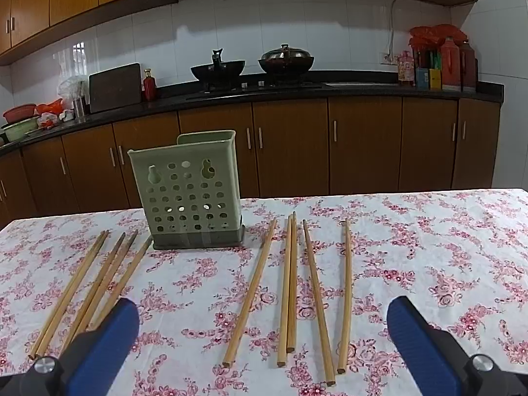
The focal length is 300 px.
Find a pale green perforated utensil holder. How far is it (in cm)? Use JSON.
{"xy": [187, 182], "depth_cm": 35.3}
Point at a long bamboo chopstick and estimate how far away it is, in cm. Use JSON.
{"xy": [309, 250], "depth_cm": 36.4}
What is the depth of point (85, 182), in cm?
152.9
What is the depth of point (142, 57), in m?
1.73
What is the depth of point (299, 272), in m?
0.34
